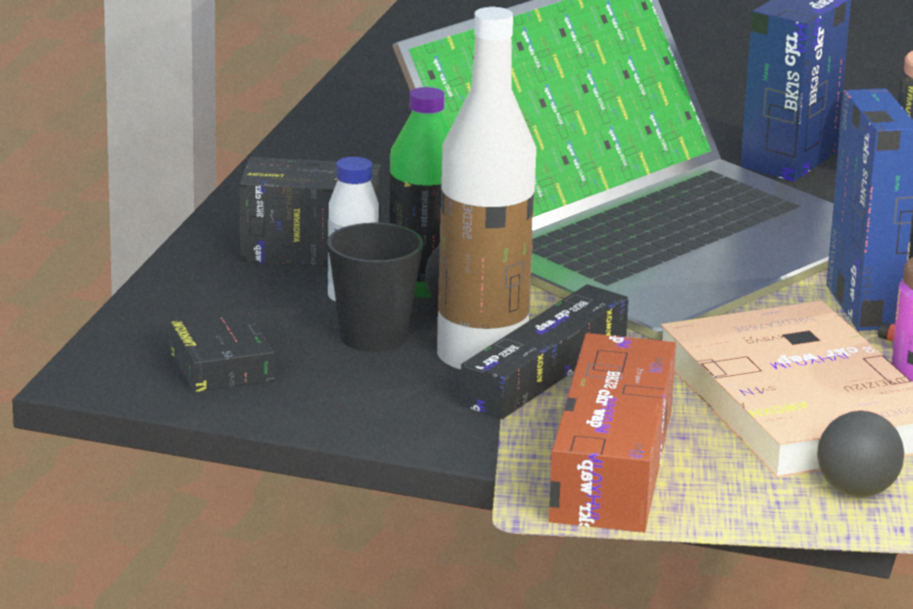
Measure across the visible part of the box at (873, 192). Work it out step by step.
True size ≈ 20.8 cm
Endpoints: (861, 331), (883, 89)
Size in the image = sqrt((883 - 861)^2 + (331 - 89)^2) = 243 px
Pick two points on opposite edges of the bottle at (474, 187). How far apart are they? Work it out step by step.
True size ≈ 7.5 cm
Endpoints: (441, 187), (533, 189)
Size in the image = sqrt((533 - 441)^2 + (189 - 187)^2) = 92 px
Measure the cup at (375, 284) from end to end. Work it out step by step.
True size ≈ 11.1 cm
Endpoints: (375, 223), (375, 351)
Size in the image = 351 - 223 = 128 px
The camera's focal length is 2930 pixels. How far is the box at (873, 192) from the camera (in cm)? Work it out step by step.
Distance = focal length * true size / size in the image = 2930 * 20.8 / 243 = 250.8 cm
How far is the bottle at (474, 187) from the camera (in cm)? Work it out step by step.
Distance = focal length * true size / size in the image = 2930 * 7.5 / 92 = 238.9 cm
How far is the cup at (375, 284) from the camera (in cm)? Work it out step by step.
Distance = focal length * true size / size in the image = 2930 * 11.1 / 128 = 254.1 cm
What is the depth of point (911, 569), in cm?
340.2
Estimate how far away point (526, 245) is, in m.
2.400
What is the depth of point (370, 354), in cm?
245.5
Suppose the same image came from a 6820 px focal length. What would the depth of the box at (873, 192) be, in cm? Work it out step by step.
Distance = focal length * true size / size in the image = 6820 * 20.8 / 243 = 583.8 cm
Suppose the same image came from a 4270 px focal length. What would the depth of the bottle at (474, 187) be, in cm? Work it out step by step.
Distance = focal length * true size / size in the image = 4270 * 7.5 / 92 = 348.1 cm
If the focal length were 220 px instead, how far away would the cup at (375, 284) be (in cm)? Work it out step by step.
Distance = focal length * true size / size in the image = 220 * 11.1 / 128 = 19.1 cm
